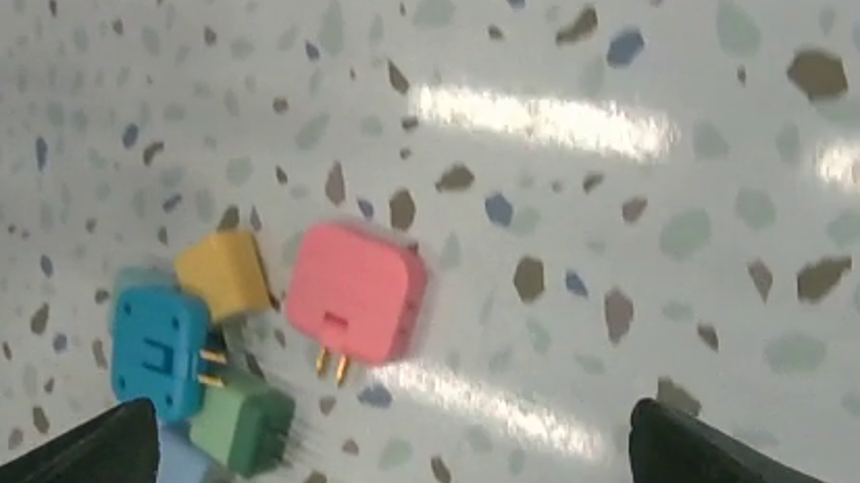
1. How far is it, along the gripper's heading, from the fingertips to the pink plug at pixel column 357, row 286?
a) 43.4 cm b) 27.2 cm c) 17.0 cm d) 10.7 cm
c
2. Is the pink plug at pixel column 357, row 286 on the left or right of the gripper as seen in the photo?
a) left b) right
a
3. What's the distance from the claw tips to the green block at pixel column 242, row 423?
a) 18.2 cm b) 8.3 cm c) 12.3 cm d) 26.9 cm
d
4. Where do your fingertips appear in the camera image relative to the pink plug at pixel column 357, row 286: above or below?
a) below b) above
a
